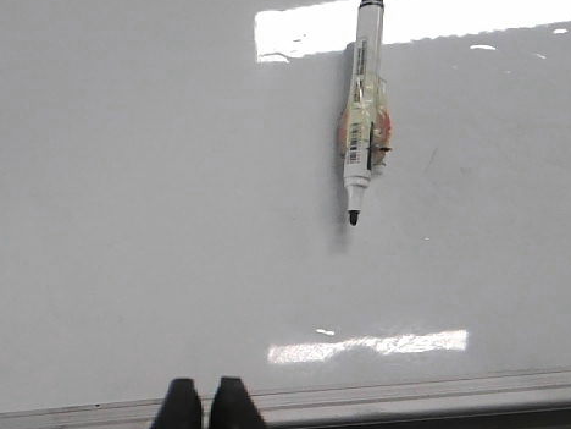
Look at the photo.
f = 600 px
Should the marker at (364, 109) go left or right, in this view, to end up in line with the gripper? left
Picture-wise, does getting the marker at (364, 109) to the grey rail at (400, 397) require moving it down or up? down
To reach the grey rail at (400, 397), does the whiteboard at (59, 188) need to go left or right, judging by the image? right
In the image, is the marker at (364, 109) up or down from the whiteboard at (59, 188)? up
